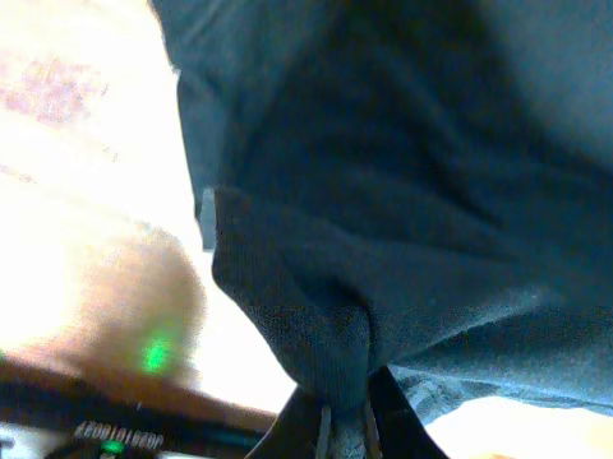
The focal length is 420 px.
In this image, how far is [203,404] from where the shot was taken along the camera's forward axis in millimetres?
263

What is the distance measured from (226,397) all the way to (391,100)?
0.654 ft

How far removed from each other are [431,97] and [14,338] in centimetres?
24.7

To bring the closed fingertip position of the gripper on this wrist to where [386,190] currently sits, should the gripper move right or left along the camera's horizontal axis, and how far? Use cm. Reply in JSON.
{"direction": "right", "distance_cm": 2.5}

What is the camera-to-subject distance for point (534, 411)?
10.36 inches

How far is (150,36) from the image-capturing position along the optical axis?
0.164 meters

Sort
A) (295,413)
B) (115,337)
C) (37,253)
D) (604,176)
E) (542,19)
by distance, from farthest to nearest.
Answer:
1. (115,337)
2. (37,253)
3. (604,176)
4. (542,19)
5. (295,413)

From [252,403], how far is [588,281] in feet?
0.672

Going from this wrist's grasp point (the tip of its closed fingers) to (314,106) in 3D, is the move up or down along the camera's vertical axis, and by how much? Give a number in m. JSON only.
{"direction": "up", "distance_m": 0.084}

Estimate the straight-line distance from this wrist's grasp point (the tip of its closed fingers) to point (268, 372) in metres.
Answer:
0.166

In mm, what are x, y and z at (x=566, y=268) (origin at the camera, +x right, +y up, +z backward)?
(128, -19, -192)

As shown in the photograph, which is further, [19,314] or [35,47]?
[19,314]

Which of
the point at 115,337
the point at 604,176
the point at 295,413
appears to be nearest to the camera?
the point at 295,413

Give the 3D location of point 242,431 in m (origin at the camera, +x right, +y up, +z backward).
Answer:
(-0.041, -0.130, -0.271)

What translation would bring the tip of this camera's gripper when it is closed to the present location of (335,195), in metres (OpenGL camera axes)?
(0.003, 0.048, -0.078)

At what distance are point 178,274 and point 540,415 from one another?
251mm

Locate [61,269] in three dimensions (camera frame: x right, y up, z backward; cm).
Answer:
(-12.0, -2.0, -21.7)

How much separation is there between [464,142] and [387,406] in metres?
0.137

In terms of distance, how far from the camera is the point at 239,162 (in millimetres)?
175

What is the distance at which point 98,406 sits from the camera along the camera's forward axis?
0.255m

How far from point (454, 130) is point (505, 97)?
0.081 ft

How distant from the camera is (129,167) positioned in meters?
0.190

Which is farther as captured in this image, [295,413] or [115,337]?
[115,337]

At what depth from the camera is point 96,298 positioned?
225 millimetres

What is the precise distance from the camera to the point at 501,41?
154mm

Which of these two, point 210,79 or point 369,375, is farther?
point 210,79

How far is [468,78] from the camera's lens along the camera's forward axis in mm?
162
